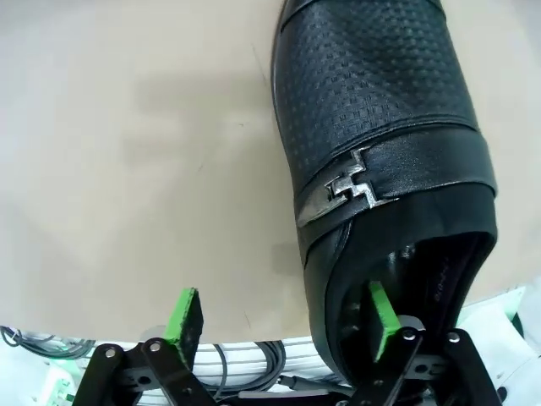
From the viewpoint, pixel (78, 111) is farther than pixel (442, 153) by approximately 0.054 m.
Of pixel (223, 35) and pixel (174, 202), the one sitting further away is pixel (174, 202).
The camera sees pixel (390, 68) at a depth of 0.107 m.
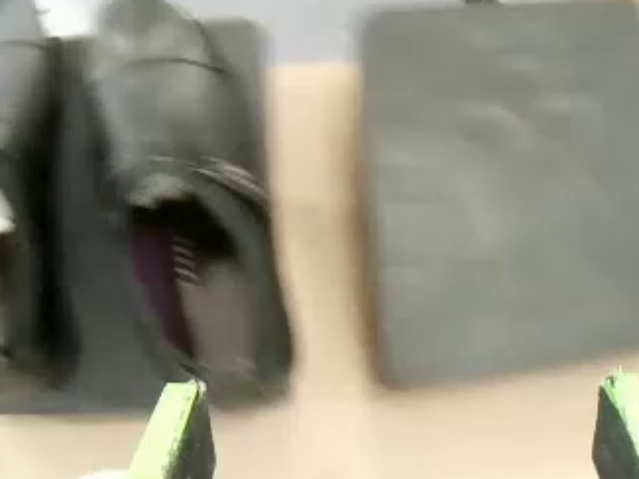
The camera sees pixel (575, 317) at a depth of 0.421 m.
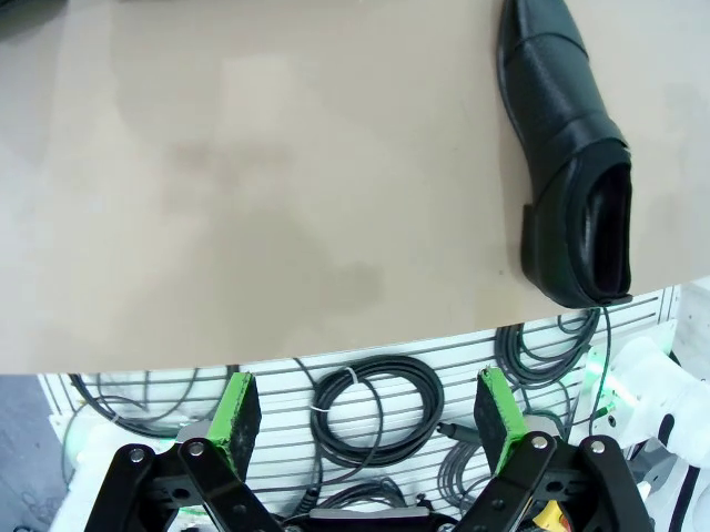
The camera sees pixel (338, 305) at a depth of 0.314 m.
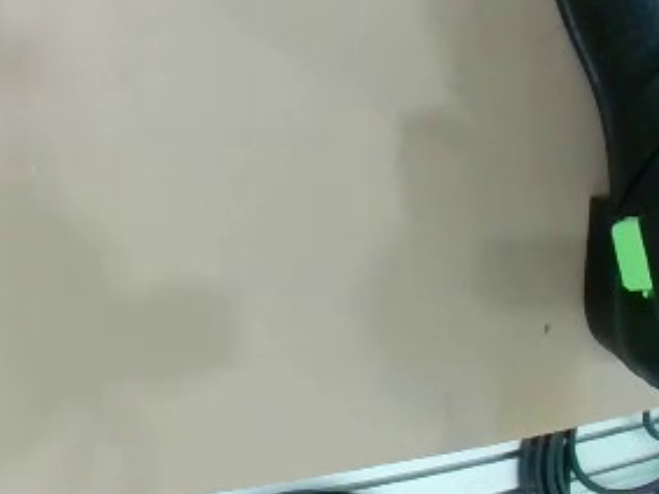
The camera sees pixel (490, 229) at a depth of 0.346 m.
